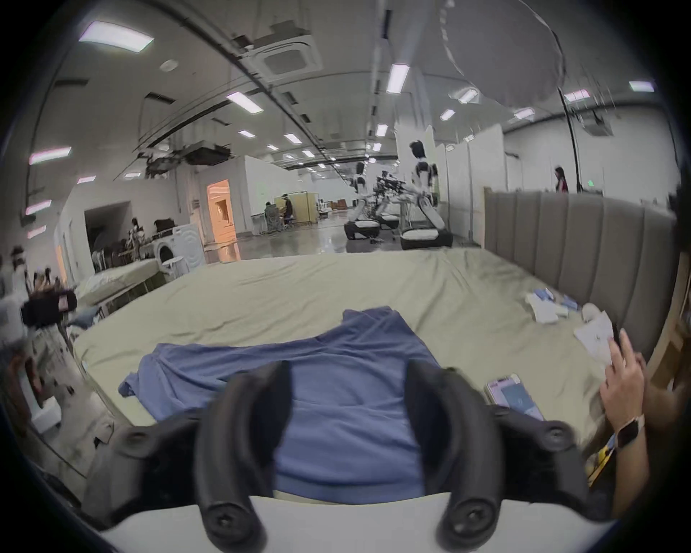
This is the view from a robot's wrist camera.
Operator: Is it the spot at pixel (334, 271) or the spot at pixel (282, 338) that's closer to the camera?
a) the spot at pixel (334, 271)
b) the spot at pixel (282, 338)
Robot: b
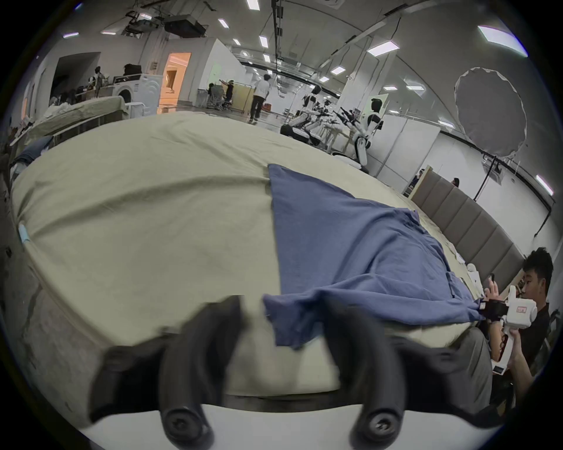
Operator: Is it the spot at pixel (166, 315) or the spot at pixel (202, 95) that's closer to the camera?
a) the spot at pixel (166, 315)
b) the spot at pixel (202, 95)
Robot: a
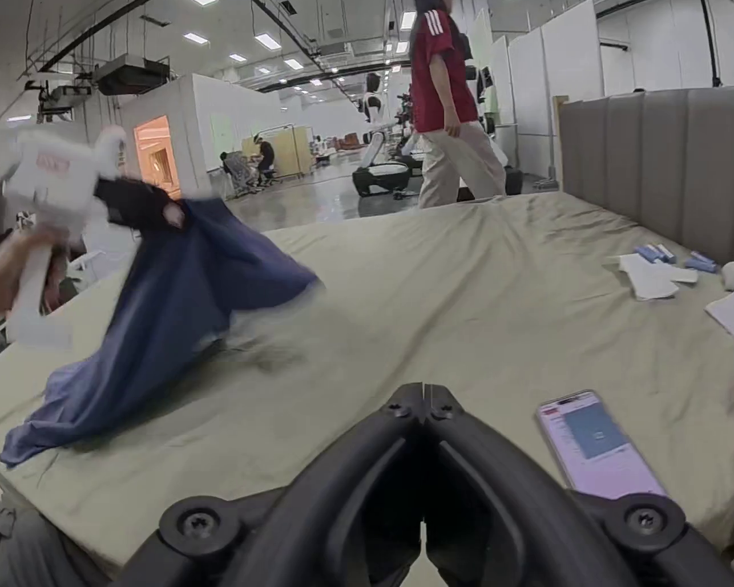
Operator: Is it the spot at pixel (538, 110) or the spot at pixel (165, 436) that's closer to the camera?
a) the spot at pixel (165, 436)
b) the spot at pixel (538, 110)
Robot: a
